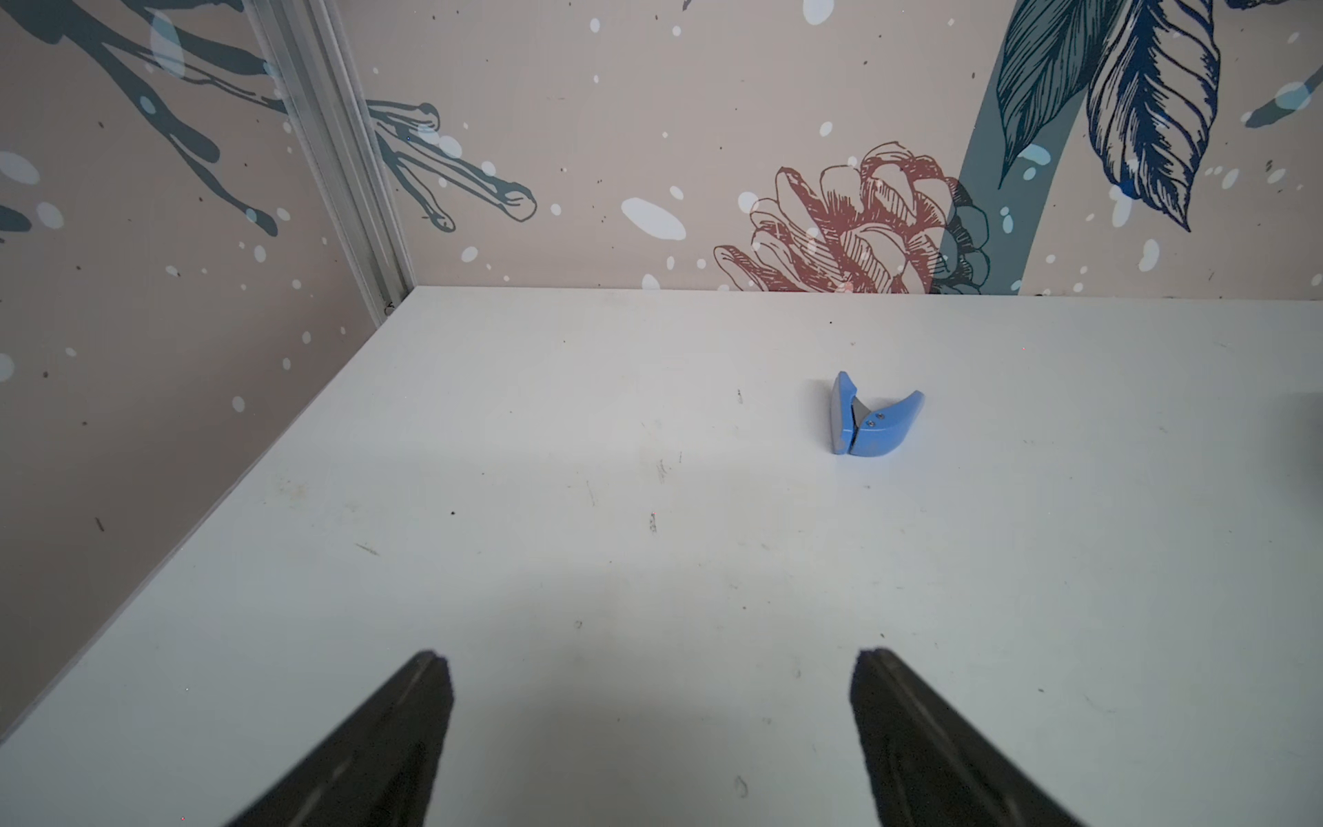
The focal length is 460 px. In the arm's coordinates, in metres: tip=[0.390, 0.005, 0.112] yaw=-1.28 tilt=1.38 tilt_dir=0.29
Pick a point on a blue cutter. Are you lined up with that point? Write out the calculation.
Blue cutter: at (865, 432)
Where the gripper would land, going straight down: (655, 814)
Offset right in the image ≈ 0.120 m
Offset up in the image ≈ 0.155 m
Image right, in the arm's axes = (cos(yaw), sin(yaw)) = (cos(-1.28), sin(-1.28)) = (0.287, -0.958)
Image up, in the arm's axes = (-sin(yaw), cos(yaw)) = (0.958, 0.287)
Move = offset right × image right + offset up × image up = 0.120 × (0.287, -0.958) + 0.155 × (0.958, 0.287) = (0.183, -0.070) m
New position = tip + move = (0.390, 0.005) + (0.183, -0.070) = (0.573, -0.065) m
Length of the move = √(0.183² + (-0.070)²) = 0.196 m
Lined up (within 0.02 m)? 0.196 ≥ 0.02, so no
